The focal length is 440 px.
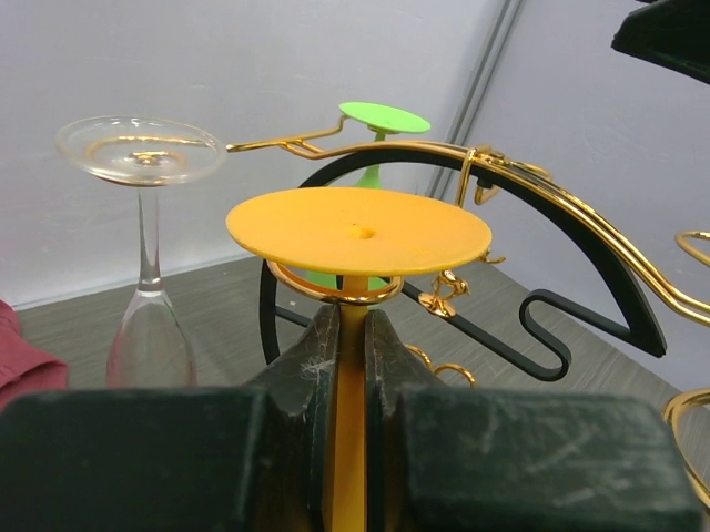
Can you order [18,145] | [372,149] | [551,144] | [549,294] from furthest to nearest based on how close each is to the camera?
[551,144] → [18,145] → [372,149] → [549,294]

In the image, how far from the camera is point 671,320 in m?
0.641

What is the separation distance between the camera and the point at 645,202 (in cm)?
63.6

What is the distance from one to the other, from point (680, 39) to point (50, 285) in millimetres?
542

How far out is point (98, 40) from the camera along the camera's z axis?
0.371m

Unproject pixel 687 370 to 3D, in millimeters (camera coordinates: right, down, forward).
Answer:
(493, 153, 640)

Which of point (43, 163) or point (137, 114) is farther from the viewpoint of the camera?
point (137, 114)

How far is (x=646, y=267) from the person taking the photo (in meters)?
0.188

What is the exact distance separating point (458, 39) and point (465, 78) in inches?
3.20

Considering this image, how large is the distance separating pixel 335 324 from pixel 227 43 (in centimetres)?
42.7

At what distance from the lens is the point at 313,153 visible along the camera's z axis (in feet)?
0.908

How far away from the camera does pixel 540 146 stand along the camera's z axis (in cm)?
72.4

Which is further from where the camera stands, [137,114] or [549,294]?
[137,114]

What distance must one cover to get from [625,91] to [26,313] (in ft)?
2.627

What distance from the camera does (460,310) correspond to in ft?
2.060

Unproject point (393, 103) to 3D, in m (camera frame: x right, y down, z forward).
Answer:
(0.058, -0.253, 0.667)

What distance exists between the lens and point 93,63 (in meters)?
0.378

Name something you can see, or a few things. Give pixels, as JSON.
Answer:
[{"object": "clear glass", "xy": [143, 155]}]
